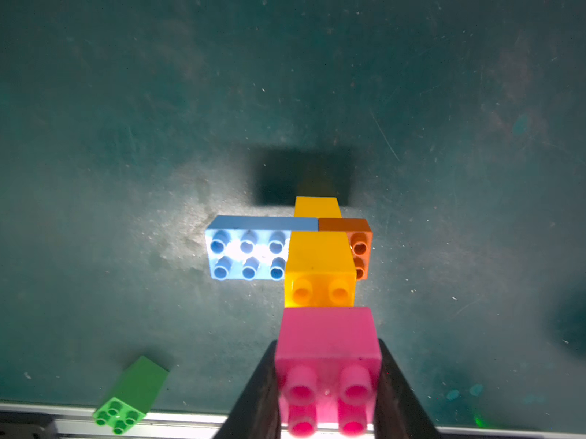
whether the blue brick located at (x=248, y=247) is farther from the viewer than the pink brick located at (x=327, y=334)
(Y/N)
Y

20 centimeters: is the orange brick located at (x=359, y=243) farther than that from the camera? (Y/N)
N

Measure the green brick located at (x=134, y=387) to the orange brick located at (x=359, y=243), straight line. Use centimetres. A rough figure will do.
25 centimeters

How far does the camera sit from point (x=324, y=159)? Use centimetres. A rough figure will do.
18 centimeters

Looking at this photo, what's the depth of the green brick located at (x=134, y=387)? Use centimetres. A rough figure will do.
24 centimeters

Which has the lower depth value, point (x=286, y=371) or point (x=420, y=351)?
point (x=286, y=371)

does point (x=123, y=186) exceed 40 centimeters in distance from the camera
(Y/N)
N

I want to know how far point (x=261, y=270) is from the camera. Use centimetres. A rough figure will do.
15 centimeters

